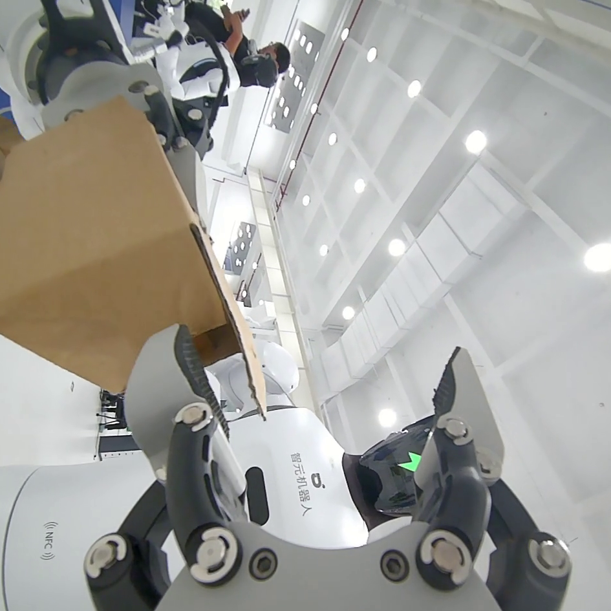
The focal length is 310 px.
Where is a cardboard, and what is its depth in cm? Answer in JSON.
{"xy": [96, 252], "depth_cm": 11.3}
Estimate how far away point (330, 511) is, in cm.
39.9
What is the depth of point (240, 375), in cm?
54.9
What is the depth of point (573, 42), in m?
2.736
